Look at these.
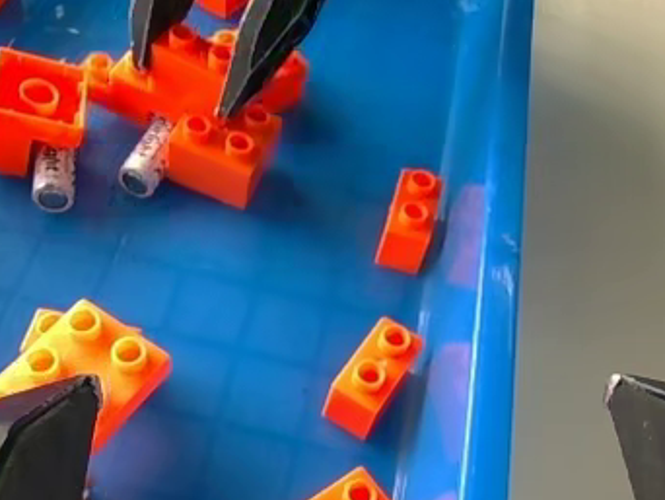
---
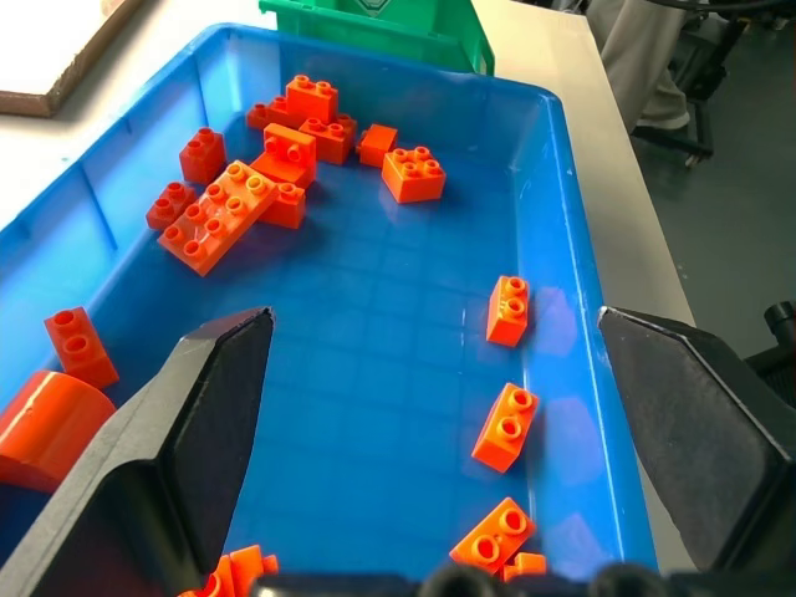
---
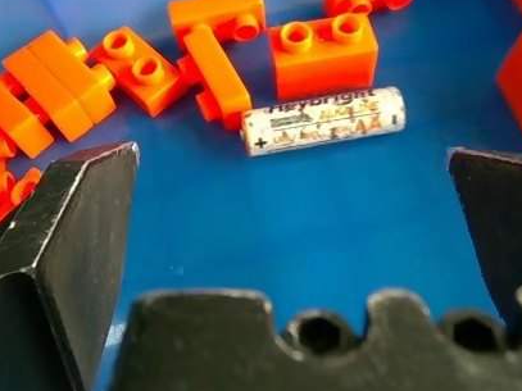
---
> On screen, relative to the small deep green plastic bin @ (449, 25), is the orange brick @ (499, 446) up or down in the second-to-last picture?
down
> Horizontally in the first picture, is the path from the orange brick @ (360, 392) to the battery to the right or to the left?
left
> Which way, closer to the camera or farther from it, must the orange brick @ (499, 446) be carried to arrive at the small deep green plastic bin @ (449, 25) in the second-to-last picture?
farther
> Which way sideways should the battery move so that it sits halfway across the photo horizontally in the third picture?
left
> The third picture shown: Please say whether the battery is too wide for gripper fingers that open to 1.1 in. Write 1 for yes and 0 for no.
0
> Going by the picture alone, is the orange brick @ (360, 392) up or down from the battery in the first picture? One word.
down
